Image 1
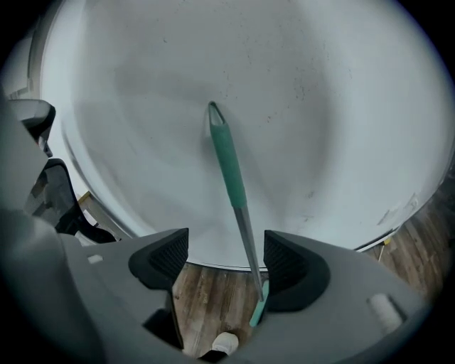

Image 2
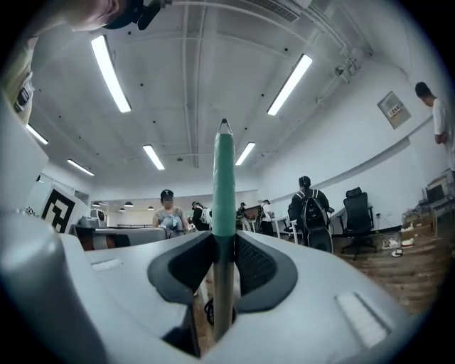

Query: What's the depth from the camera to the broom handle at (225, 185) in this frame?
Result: 98 mm
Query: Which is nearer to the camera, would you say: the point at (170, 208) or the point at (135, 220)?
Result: the point at (170, 208)
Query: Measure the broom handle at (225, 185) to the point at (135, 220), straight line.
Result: 6188 mm
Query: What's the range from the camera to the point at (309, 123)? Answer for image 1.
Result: 92 mm
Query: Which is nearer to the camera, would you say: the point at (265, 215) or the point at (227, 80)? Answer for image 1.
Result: the point at (227, 80)
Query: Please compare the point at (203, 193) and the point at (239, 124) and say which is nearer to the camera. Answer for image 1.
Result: the point at (239, 124)
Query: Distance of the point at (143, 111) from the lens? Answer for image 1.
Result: 113 mm
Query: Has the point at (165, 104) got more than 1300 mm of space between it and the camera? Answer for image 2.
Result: yes
